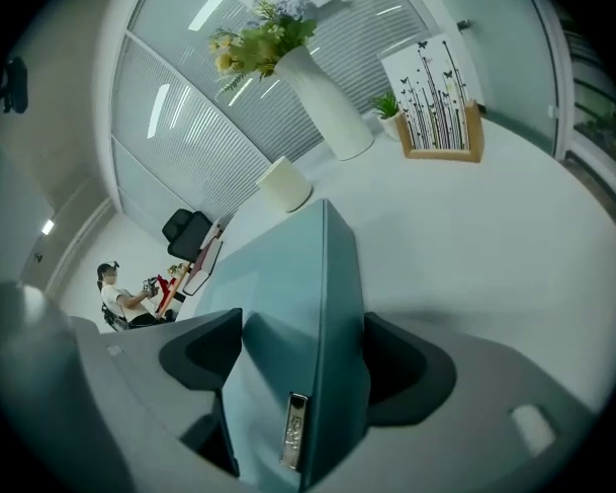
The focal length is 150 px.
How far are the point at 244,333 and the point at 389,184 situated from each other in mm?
213

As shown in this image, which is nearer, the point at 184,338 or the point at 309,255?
the point at 184,338

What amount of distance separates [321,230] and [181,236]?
5.255 feet

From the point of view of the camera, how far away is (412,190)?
0.470 feet

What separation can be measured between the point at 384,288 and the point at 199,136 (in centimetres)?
123.3

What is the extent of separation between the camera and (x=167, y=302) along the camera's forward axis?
109.7 cm

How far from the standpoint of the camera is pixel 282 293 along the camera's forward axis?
8.9cm

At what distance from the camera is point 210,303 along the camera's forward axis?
0.443ft

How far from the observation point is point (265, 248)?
12.3cm

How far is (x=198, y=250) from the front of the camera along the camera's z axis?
1.277m

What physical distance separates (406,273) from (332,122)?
282mm

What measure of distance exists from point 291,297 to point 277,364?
0.036m

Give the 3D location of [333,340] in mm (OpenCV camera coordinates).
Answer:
(15, 55, 82)

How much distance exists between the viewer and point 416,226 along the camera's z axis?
0.121 metres

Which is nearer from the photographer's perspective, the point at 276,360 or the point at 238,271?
the point at 276,360

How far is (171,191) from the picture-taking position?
3.893ft

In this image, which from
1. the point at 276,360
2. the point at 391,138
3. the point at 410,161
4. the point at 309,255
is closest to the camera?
the point at 276,360

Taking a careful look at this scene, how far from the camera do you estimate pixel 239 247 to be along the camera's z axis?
0.410 m

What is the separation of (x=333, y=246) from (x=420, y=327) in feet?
0.259

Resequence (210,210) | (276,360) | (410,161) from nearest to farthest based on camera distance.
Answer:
(276,360), (410,161), (210,210)

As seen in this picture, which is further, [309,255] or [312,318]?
[309,255]

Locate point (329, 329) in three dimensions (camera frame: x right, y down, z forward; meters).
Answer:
(0.012, 0.046, 0.080)

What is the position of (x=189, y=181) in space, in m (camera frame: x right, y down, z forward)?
(-1.028, -0.555, 1.061)
